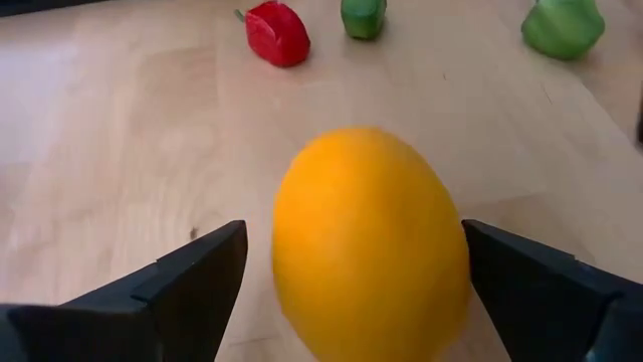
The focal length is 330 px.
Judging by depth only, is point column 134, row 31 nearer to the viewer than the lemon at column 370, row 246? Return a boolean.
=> false
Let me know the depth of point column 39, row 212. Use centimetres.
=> 14 centimetres
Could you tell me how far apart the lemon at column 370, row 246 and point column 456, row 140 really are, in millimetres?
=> 94 millimetres
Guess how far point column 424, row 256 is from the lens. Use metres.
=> 0.07 metres
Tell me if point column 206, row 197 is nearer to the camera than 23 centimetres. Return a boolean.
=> true
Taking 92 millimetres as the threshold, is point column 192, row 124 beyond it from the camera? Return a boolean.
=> true
